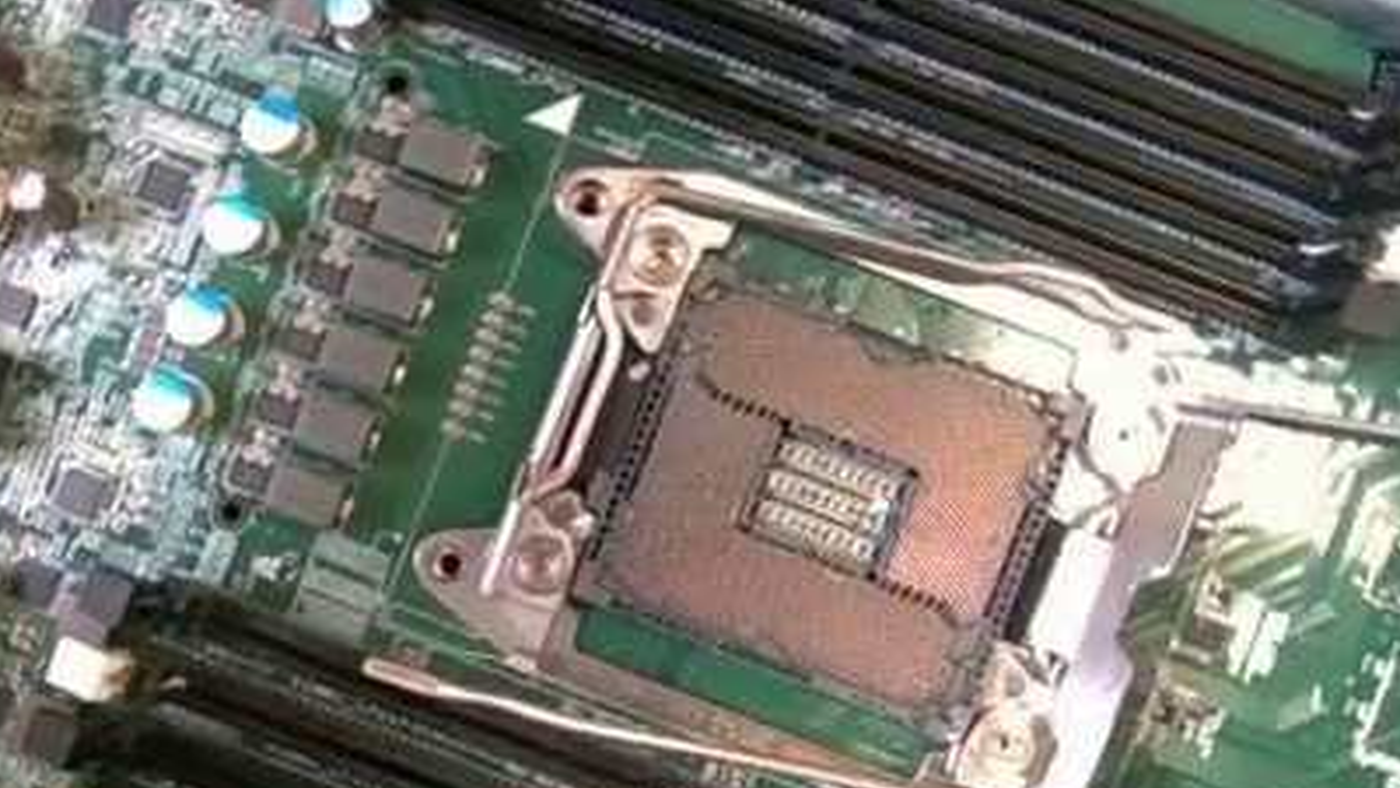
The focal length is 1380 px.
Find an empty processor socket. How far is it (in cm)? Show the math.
Pixel: (806, 481)
Edges: (642, 435), (1024, 570)
Size in pixels = √((1024 - 642)² + (570 - 435)²) = 405 px
Physical size ≈ 5.7 cm
Distance from the camera = focal length · physical size / size in pixels = 1380 · 5.7 / 405 = 19.4 cm
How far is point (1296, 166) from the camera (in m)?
0.192
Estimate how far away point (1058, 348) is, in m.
0.197
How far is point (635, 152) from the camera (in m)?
0.198
